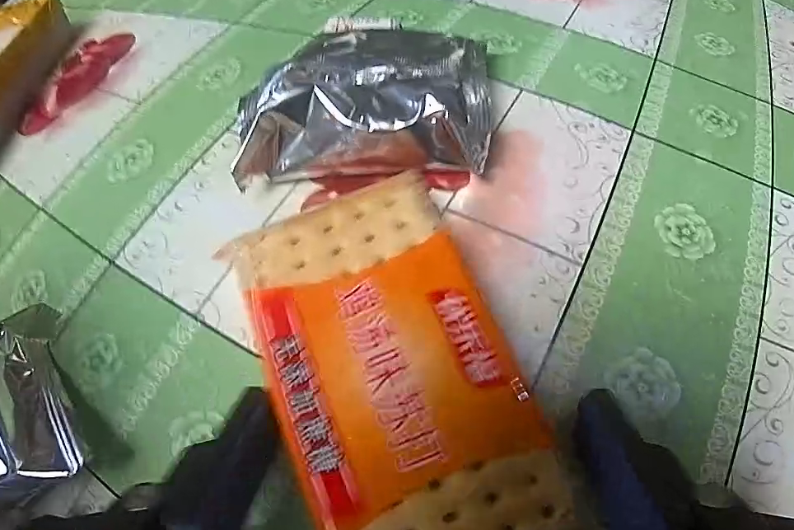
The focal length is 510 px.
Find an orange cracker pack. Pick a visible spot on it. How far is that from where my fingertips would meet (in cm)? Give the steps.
Where the fingertips would meet: at (429, 402), depth ≈ 12.9 cm
Orange cracker pack: at (437, 420), depth ≈ 10.3 cm
Ahead = object depth − fingertip depth = 10.3 − 12.9 = -2.6 cm
Right of the fingertips ≈ 0.2 cm
Down from the fingertips ≈ -0.3 cm
Total distance = √(ahead² + right² + down²) = √((-2.6)² + 0.2² + (-0.3)²) = 2.6 cm
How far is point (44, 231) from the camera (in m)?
0.163
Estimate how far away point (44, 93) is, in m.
0.218
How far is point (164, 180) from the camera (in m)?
0.172
